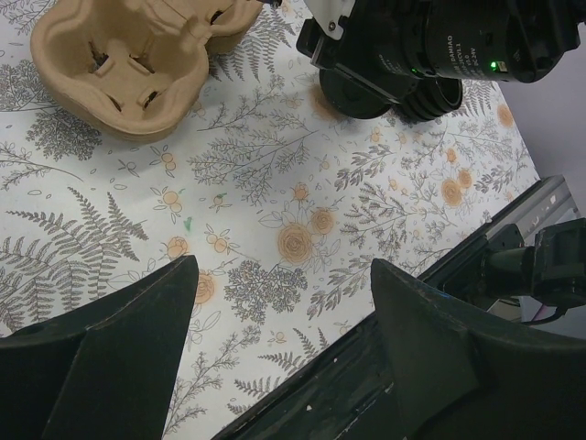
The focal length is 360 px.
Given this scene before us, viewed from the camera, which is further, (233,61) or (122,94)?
(233,61)

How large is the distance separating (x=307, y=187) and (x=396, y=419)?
0.27m

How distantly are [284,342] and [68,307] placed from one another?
7.27 inches

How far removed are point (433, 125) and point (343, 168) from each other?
0.598 ft

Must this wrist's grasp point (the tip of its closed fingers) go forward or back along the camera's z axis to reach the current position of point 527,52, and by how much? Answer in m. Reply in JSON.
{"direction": "forward", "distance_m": 0.021}

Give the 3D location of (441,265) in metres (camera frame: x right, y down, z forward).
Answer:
(0.200, 0.054, 0.460)

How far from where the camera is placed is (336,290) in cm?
37.8

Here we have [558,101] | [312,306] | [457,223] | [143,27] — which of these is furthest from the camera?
[558,101]

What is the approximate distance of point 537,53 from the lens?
6.85 inches

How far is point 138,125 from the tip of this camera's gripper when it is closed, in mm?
167

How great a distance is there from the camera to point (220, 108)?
1.160 feet

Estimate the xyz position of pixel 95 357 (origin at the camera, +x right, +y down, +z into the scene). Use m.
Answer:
(-0.038, 0.027, 0.072)

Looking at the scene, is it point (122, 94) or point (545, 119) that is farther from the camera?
point (545, 119)

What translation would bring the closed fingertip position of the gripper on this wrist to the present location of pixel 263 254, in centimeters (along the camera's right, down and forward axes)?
(-2.0, 1.2, 19.8)

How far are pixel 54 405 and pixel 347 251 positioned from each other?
0.35 meters

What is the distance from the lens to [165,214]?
31.1 centimetres

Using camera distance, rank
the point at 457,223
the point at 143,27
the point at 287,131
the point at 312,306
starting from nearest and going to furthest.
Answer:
the point at 143,27 → the point at 312,306 → the point at 287,131 → the point at 457,223

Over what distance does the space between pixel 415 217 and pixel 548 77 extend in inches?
14.79

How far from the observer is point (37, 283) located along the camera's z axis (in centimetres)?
26.0

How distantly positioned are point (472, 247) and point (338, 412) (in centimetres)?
28.8

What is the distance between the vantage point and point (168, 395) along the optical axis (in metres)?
0.12

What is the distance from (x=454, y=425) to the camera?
0.08 m

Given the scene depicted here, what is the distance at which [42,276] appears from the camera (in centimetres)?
26.2

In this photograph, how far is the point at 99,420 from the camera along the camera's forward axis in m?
0.07

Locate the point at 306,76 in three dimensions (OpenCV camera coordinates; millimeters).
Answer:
(23, -168, 411)

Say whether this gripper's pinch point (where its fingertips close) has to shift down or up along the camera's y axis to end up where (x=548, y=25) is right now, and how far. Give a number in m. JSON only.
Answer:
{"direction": "up", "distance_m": 0.110}

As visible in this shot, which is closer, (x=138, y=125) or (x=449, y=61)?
(x=449, y=61)
